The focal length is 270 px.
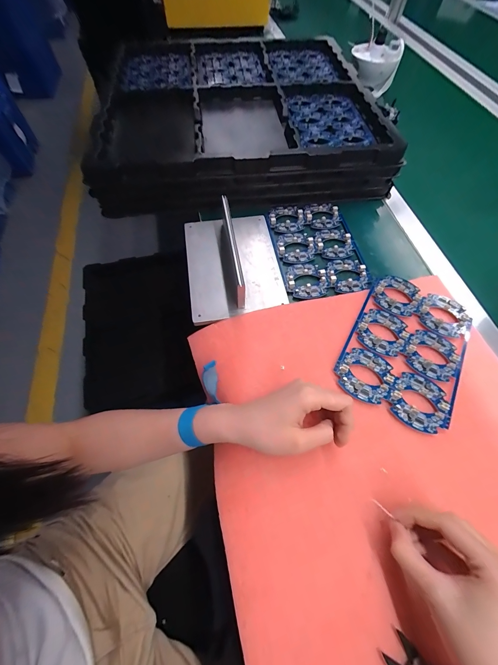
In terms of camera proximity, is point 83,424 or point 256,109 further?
point 256,109

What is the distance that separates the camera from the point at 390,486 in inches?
11.11

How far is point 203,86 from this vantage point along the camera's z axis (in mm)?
547

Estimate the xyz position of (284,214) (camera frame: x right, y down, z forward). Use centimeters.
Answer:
(6.4, -21.2, 48.5)

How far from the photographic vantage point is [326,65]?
0.641m

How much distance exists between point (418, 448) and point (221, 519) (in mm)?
225

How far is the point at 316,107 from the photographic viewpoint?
0.542m

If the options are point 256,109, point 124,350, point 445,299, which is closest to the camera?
point 445,299

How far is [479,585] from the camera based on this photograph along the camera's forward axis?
195 millimetres

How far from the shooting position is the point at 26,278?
50.00 inches

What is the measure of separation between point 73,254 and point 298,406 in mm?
1506

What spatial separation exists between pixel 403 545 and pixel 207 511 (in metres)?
0.379

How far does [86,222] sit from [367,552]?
1522mm

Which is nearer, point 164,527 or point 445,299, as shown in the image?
point 445,299

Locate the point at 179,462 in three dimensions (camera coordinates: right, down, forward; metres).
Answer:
(-0.118, 0.220, 0.459)

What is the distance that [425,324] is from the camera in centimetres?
37.2

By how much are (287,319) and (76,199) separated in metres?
1.358

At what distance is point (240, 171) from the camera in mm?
441

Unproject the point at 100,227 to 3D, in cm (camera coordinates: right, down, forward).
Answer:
(-69.6, -49.1, 126.7)

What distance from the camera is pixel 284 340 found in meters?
0.352

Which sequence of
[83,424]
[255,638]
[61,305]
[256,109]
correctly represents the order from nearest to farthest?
[255,638], [83,424], [256,109], [61,305]

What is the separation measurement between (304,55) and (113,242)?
105.1 cm
